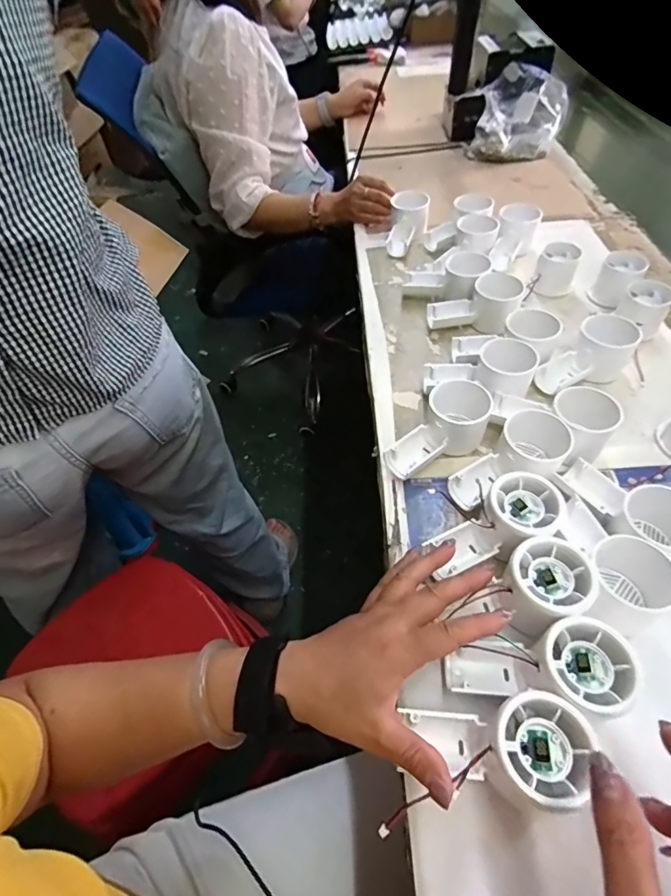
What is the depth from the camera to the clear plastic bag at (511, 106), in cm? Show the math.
Opposite edges: (527, 64), (502, 163)
True size across the view ≈ 19.9 cm
Size in the image = sqrt((527 - 502)^2 + (163 - 64)^2) = 102 px
Focal length ≈ 450 px
Depth = focal length * true size / size in the image = 450 * 19.9 / 102 = 87.8 cm
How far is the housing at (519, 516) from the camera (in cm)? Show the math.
Opposite edges: (492, 525), (556, 487)
True size across the view ≈ 6.3 cm
Size in the image = sqrt((556 - 492)^2 + (525 - 487)^2) = 74 px
Depth = focal length * true size / size in the image = 450 * 6.3 / 74 = 38.3 cm
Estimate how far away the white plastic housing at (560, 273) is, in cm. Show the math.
Opposite edges: (557, 241), (557, 297)
True size across the view ≈ 7.6 cm
Size in the image = 297 - 241 = 56 px
Depth = focal length * true size / size in the image = 450 * 7.6 / 56 = 61.1 cm
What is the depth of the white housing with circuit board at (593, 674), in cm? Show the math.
Opposite edges: (539, 638), (635, 701)
True size across the view ≈ 7.7 cm
Size in the image = sqrt((635 - 539)^2 + (701 - 638)^2) = 115 px
Depth = focal length * true size / size in the image = 450 * 7.7 / 115 = 30.1 cm
